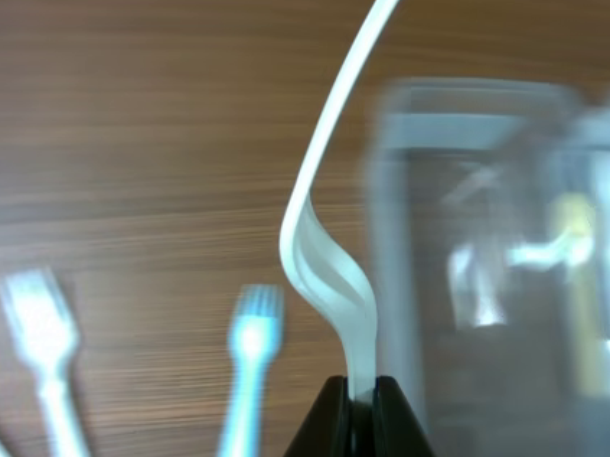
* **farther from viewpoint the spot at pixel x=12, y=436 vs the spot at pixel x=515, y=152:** the spot at pixel x=515, y=152
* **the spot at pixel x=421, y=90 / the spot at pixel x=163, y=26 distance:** 8.3 inches
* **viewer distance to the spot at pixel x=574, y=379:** 13.2 inches
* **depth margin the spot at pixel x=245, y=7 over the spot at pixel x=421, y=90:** 4.3 inches
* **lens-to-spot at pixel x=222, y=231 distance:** 13.4 inches
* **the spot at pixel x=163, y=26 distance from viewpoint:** 14.5 inches
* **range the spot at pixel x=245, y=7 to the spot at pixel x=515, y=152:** 9.6 inches
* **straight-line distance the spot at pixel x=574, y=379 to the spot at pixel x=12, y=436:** 15.1 inches
